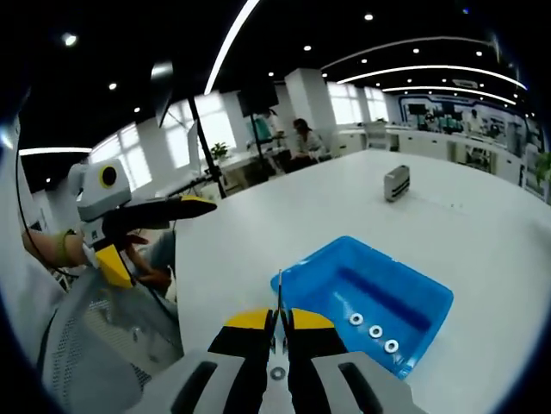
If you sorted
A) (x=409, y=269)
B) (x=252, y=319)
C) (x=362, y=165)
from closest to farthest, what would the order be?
(x=252, y=319)
(x=409, y=269)
(x=362, y=165)

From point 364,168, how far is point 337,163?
18.4 centimetres

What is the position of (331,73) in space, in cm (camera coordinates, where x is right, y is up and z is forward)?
(147.3, 406.7, 366.9)

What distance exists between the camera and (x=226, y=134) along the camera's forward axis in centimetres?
394.4

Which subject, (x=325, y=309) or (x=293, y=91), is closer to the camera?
(x=325, y=309)

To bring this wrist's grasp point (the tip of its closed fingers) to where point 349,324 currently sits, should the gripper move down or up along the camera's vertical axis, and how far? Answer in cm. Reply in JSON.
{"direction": "down", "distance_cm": 5.3}

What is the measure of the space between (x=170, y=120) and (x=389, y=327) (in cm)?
470.9

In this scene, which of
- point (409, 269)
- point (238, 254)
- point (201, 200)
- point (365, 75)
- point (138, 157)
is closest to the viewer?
point (409, 269)

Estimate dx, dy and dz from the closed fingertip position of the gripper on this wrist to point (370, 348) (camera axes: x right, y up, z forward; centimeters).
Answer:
(9.0, -6.7, 0.7)

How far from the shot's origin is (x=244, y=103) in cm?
167.5

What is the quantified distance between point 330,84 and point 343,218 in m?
5.70

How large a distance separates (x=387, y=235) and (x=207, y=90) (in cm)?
451.2

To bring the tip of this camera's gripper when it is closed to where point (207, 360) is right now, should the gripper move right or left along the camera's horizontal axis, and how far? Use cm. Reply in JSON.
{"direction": "left", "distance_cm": 2.9}

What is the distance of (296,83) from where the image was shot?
10.713 ft

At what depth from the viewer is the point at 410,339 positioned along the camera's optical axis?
121 millimetres

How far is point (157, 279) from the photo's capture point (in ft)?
2.46

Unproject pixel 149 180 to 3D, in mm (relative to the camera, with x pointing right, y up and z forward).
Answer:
(-3001, 930, 3410)

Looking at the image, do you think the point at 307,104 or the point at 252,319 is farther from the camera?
the point at 307,104

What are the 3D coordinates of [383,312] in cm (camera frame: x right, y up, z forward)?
(12.1, -10.5, 16.4)

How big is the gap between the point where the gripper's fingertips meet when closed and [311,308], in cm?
9.5

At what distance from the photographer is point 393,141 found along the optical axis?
2.23 m

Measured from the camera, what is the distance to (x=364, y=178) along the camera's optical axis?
56.5cm

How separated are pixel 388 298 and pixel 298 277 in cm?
11.6

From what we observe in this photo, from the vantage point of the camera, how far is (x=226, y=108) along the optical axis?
3.73 meters

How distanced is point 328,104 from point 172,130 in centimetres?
367.9

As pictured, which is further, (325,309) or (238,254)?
(238,254)

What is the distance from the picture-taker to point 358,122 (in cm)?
490.6
